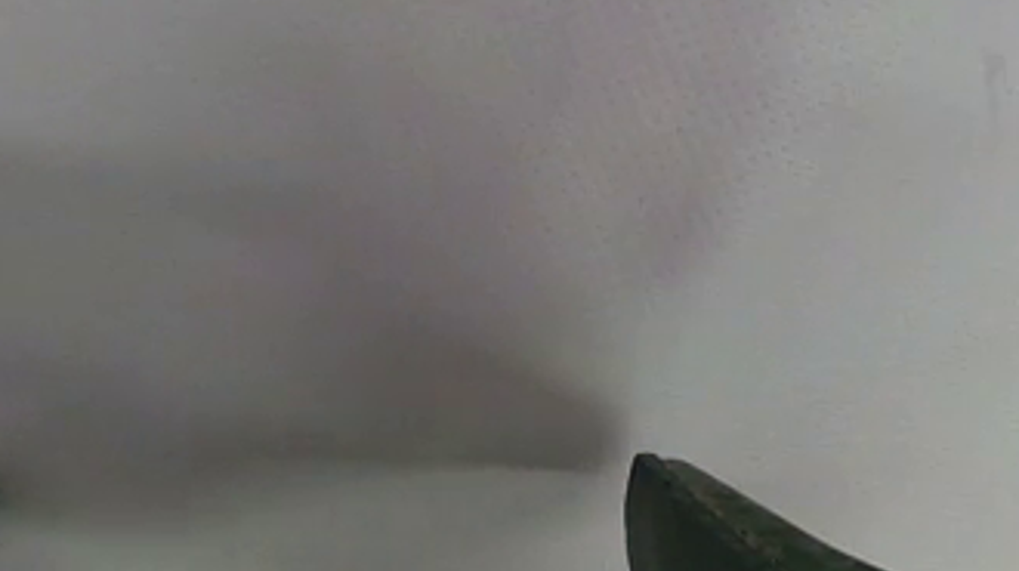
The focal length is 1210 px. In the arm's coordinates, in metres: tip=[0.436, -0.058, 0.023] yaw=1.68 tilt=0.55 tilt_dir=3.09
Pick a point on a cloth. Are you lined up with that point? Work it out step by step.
Cloth: at (279, 78)
Spot straight below the gripper: (294, 462)
Offset right in the picture ≈ -0.002 m
Offset up in the picture ≈ 0.049 m
Picture right, in the arm's axes = (cos(yaw), sin(yaw)) = (cos(1.68), sin(1.68)) = (-0.109, 0.994)
Picture up, in the arm's axes = (-sin(yaw), cos(yaw)) = (-0.994, -0.109)
Move = offset right · picture right + offset up · picture up = -0.002 · (-0.109, 0.994) + 0.049 · (-0.994, -0.109) = (-0.048, -0.007) m
Goal = tip + move = (0.436, -0.058) + (-0.048, -0.007) = (0.388, -0.065) m
Distance to move = √((-0.048)² + (-0.007)²) = 0.049 m
Lined up (within 0.02 m)? 0.049 ≥ 0.02, so no
